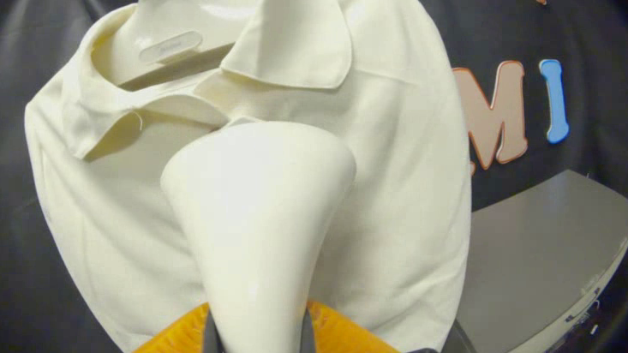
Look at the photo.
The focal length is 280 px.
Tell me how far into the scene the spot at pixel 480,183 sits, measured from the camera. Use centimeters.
About 68.0 cm
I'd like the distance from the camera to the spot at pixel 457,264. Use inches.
About 8.3 in
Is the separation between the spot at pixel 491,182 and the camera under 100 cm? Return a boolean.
True
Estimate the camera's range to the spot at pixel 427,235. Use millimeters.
About 200 mm
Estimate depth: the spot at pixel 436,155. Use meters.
About 0.202 m
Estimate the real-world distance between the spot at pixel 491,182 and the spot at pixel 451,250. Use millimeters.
About 627 mm
